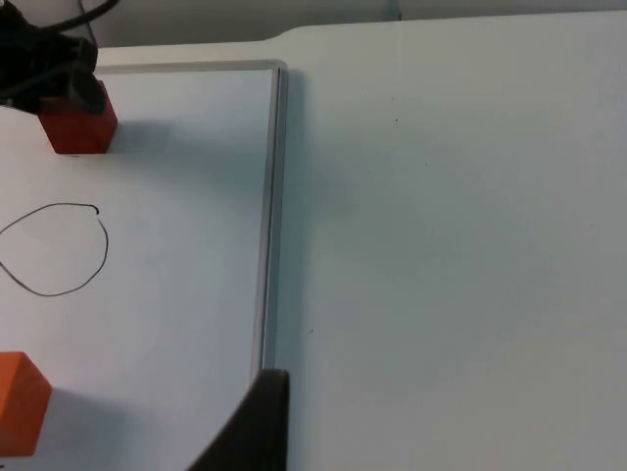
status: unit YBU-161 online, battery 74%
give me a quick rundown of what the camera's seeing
A framed whiteboard with a hand-drawn loop lies on a pale tabletop, with a dark gripper over a red block at the top left, an orange block at the lower left and a blurry dark shape at the bottom edge.

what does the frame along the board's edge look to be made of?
Grey metal, probably aluminium.

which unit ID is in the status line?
YBU-161

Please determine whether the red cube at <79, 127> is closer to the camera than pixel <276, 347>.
No.

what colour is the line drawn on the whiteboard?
The drawn line is black.

